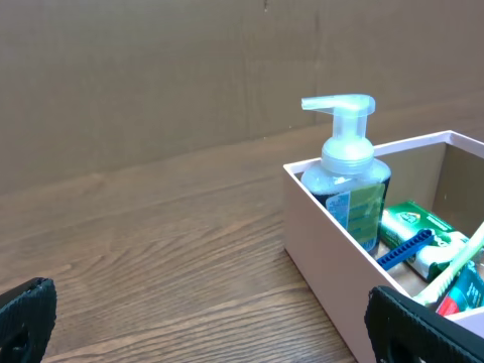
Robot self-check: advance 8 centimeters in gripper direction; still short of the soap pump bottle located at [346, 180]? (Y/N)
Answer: Y
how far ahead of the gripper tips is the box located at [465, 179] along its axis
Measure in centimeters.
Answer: Approx. 23 centimeters.
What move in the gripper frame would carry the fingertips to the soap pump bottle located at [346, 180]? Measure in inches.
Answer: Move the gripper 5 inches to the right, 2 inches down and 7 inches forward.
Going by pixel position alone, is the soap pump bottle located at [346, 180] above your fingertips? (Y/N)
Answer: Y.
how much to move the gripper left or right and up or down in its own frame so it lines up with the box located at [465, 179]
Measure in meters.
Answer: To line the gripper up with the box located at [465, 179] in its own frame, it should move 0.26 meters to the right and 0.07 meters down.
